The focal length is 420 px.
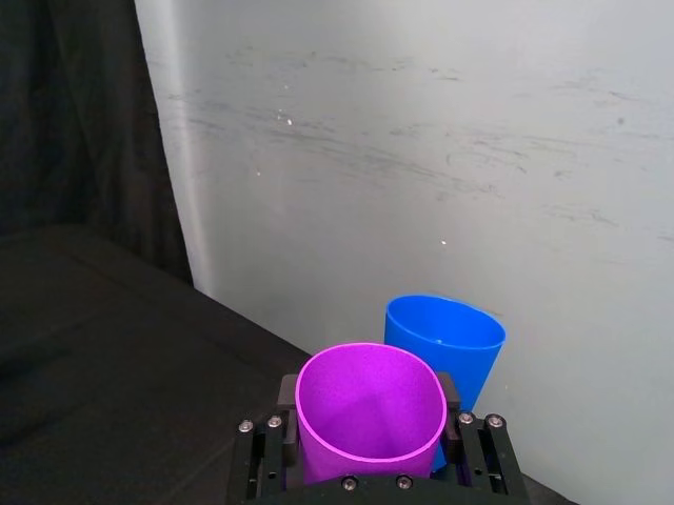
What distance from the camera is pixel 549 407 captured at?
64.1 cm

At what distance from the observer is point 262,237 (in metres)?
0.914

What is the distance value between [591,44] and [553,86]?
0.175 feet

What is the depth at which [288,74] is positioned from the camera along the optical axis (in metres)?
0.717

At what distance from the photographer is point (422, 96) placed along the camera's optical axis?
588mm

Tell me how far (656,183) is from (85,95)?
90.6 centimetres

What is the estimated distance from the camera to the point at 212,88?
84.5cm

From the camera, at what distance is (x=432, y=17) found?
21.43 inches

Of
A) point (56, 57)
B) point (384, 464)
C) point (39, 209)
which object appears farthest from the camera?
point (39, 209)

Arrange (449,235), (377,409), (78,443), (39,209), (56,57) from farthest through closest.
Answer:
(39,209), (56,57), (449,235), (78,443), (377,409)

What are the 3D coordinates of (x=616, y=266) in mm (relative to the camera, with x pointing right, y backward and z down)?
(352, -516, 17)

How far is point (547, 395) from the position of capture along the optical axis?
0.636 meters

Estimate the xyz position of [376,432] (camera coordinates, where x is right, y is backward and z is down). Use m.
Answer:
(0.017, -0.172, 0.075)

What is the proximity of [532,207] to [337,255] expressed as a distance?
14.26 inches

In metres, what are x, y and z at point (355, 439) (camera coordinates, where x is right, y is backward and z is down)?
(0.008, -0.175, 0.079)

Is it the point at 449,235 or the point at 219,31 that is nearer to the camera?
the point at 449,235

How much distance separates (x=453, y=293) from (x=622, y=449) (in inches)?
12.76

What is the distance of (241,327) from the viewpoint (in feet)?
1.632

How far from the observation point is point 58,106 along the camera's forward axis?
0.731 meters

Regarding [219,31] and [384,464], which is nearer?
[384,464]

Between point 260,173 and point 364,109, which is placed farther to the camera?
point 260,173

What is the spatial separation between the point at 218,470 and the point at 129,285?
336 mm

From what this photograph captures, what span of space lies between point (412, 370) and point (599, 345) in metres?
0.527
